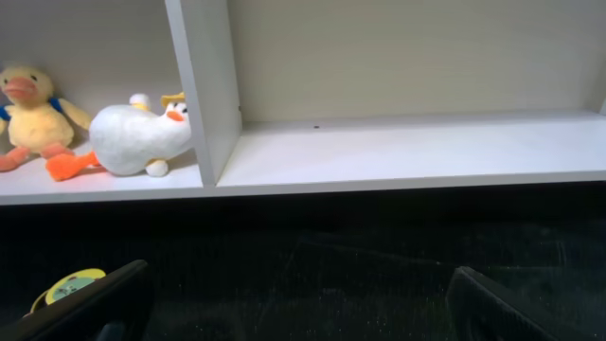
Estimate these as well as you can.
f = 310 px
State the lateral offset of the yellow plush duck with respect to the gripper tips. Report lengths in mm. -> 329 left
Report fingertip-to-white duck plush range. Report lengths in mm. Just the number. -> 282
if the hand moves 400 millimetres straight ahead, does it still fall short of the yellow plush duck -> No.
